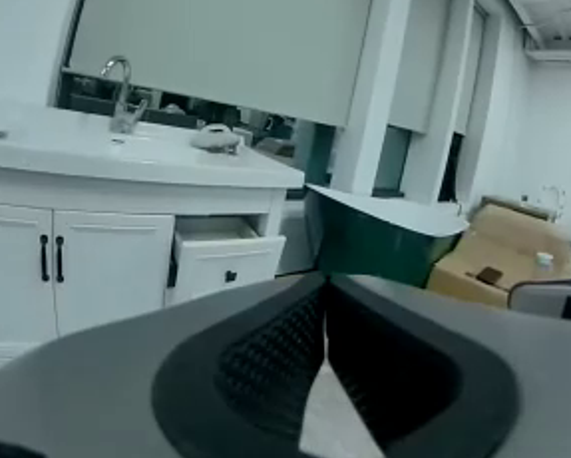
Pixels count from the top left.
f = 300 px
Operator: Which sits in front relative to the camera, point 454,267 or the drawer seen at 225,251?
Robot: The drawer seen at 225,251.
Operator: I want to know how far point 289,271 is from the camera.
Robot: 183 centimeters.
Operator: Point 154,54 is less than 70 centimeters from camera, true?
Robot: Nope.
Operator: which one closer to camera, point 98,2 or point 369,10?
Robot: Point 98,2.
